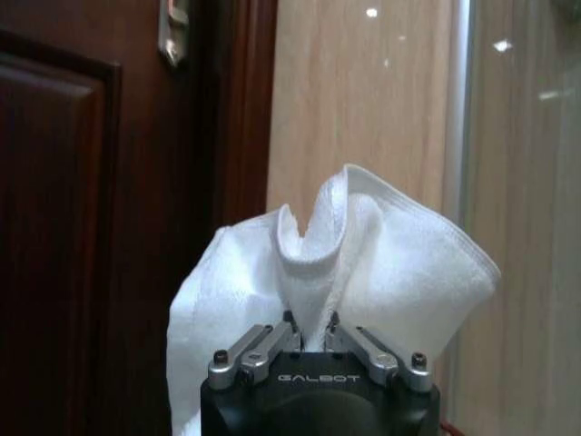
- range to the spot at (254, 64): 427 millimetres.
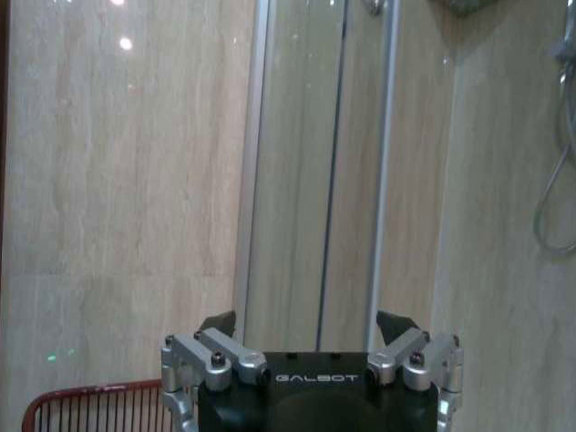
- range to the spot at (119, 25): 684 millimetres.
